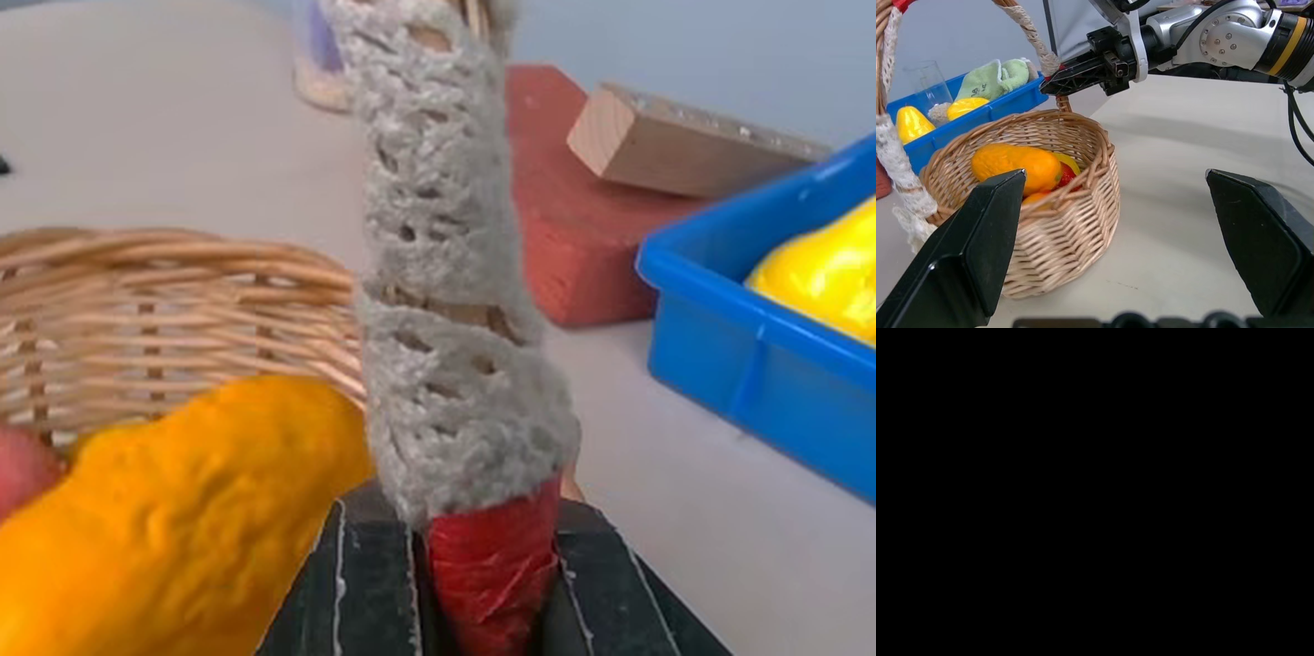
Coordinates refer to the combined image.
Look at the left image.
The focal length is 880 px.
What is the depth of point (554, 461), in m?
0.070
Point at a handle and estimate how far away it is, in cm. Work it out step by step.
Location: (492, 567)
Edge pixels: (371, 395), (552, 365)
Size in the image = √((552 - 371)² + (395 - 365)²) = 183 px
Actual size ≈ 1.5 cm
Distance = focal length × actual size / size in the image = 880 × 1.5 / 183 = 7.2 cm
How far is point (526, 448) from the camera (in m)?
0.069
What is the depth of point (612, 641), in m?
0.066
